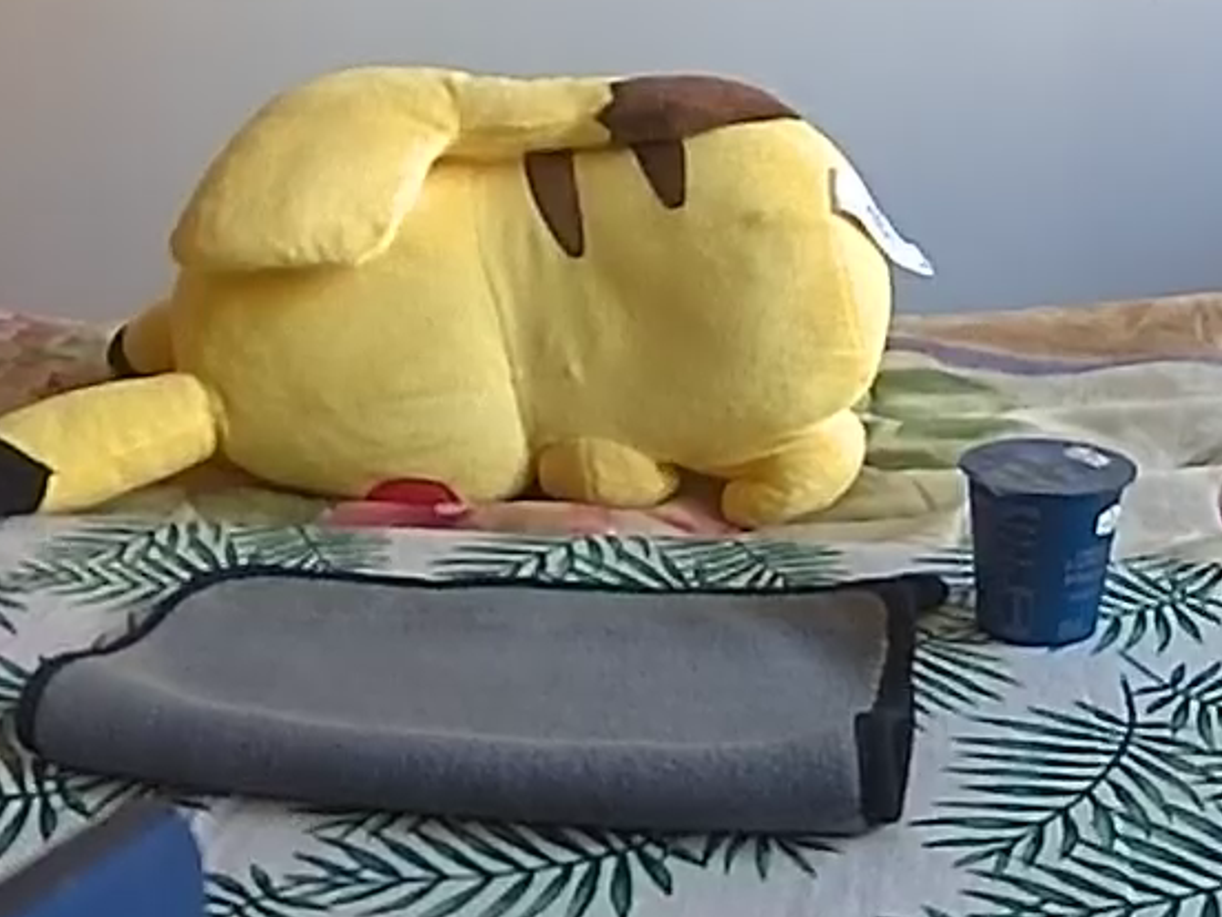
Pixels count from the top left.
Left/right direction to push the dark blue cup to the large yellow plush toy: left.
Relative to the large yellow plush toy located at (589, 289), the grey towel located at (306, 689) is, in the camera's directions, 73 millimetres left, 160 millimetres down and 265 millimetres back.
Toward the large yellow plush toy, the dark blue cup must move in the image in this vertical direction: up.
